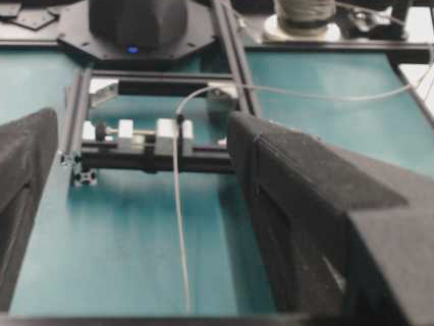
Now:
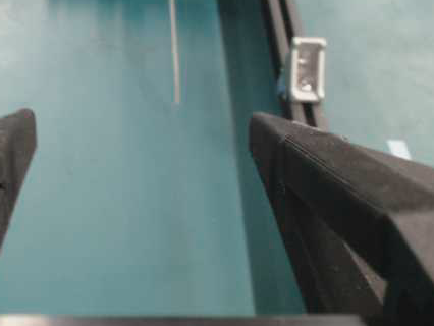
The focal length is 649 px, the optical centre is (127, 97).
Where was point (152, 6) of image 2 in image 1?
[162, 214]
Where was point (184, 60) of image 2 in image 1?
[193, 264]
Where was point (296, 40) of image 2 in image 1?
hidden
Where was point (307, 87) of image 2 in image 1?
hidden
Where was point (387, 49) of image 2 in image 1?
hidden
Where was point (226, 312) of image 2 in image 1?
out of view
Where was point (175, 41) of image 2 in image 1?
[184, 246]
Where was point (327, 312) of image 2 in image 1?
on the gripper
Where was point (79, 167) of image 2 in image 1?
out of view
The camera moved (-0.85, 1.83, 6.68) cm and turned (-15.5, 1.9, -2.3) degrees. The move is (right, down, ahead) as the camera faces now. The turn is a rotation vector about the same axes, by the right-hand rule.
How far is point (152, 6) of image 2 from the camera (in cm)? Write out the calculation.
Same point in image 1: (162, 214)
Lens distortion: small
Without the rotation = (162, 214) rotated by (15.5, -1.9, 2.3) degrees = (139, 38)
Parallax in y = 38 - 6 = 32 px
Pixels from centre = 38 - 97 = -59 px
Depth = (focal length × move down - pixels from centre × move ahead) / parallax = (649 × 1.83 - (-59) × 6.68) / 32 = (1187.67 - (-394.12)) / 32 = 1581.79 / 32 = 49.4 cm
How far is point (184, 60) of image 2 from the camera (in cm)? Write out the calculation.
Same point in image 1: (193, 264)
Lens distortion: small
Without the rotation = (193, 264) rotated by (15.5, -1.9, 2.3) degrees = (166, 87)
Parallax in y = 87 - 60 = 27 px
Pixels from centre = 87 - 97 = -10 px
Depth = (focal length × move down - pixels from centre × move ahead) / parallax = (649 × 1.83 - (-10) × 6.68) / 27 = (1187.67 - (-66.8)) / 27 = 1254.47 / 27 = 46.5 cm
